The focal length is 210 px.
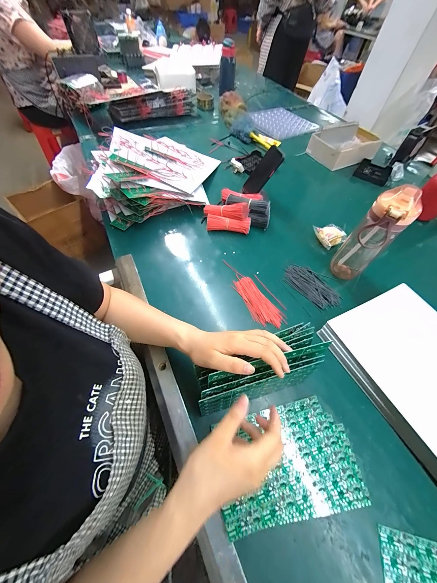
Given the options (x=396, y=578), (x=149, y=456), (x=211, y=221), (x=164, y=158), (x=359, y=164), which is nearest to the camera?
(x=396, y=578)

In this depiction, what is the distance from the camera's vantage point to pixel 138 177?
53.6 cm

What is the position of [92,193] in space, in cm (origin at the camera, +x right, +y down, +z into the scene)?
(-68.8, -53.1, 114.4)

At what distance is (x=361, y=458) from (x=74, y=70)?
1.627 meters

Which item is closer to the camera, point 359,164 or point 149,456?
point 149,456

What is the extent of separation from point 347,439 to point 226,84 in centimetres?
159.2

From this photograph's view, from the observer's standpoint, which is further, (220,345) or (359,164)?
(359,164)

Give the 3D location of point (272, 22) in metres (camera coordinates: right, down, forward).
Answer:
(0.353, -1.770, 1.381)

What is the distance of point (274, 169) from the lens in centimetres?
59.7

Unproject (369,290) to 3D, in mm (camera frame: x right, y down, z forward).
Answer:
(352, -2, 488)

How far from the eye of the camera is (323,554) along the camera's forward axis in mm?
274

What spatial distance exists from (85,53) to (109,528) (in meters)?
1.637

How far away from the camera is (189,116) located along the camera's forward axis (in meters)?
0.962

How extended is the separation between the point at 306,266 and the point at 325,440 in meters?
0.366

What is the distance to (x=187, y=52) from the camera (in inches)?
51.60

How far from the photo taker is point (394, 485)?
314mm

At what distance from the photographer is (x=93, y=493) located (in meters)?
0.201

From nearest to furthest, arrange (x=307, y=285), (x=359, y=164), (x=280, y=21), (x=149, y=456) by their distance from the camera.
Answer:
(x=149, y=456)
(x=307, y=285)
(x=359, y=164)
(x=280, y=21)

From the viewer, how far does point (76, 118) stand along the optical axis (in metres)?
0.906

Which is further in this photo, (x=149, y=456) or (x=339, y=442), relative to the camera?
(x=149, y=456)

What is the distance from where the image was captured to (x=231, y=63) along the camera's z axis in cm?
104.4

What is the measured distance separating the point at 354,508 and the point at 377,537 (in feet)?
0.111

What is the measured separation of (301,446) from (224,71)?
1.593m
